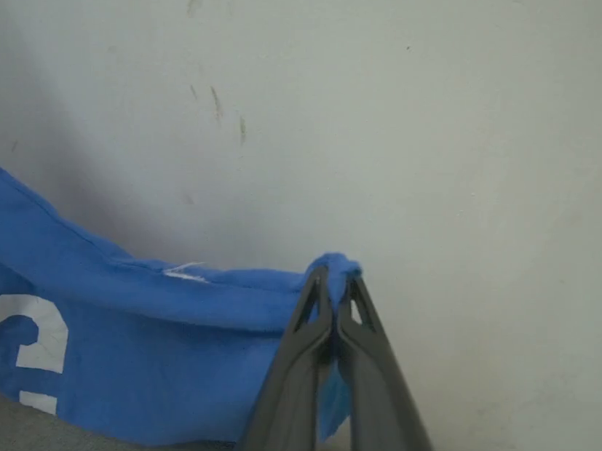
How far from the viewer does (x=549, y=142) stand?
17.0 centimetres

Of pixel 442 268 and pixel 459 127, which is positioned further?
pixel 442 268

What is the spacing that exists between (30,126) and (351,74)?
0.224 meters

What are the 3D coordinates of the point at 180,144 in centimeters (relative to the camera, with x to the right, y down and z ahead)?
(-7.5, -5.1, 23.2)

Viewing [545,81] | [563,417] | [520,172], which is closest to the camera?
[545,81]

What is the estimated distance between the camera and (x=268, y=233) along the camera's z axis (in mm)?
248

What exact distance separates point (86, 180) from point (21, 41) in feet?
0.300

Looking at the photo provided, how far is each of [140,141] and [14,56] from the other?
9.2 cm

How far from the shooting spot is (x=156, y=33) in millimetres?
200

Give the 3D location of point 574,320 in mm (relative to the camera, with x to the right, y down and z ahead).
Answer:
(179, 62, 215)

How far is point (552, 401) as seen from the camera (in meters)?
0.253

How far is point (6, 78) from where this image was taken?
0.244 meters

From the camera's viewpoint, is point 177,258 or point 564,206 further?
point 177,258

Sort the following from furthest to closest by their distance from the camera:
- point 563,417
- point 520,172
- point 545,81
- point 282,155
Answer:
1. point 563,417
2. point 282,155
3. point 520,172
4. point 545,81

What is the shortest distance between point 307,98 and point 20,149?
219mm

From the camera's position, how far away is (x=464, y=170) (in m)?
0.189

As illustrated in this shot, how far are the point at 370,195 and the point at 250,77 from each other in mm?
94

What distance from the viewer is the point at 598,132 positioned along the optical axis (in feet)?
0.529

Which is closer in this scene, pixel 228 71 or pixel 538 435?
pixel 228 71

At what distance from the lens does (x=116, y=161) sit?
0.253m

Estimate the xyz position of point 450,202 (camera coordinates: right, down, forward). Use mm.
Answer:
(87, -13, 200)

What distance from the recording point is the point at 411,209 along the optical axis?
21.0 cm

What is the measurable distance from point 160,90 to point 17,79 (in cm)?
10.4
